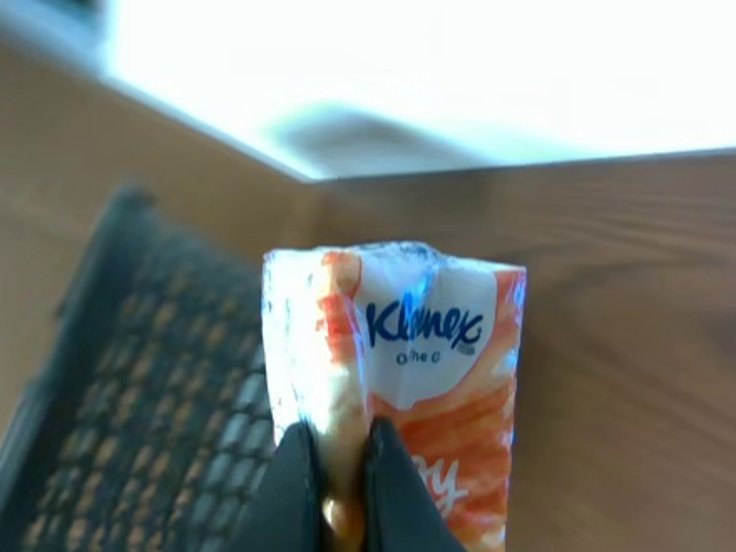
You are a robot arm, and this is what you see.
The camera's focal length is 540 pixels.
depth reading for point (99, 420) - 0.403 m
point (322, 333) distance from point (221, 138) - 0.836 m
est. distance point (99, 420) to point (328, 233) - 0.418 m
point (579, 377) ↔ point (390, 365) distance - 0.277 m
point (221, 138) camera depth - 0.859 m
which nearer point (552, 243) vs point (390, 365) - point (390, 365)
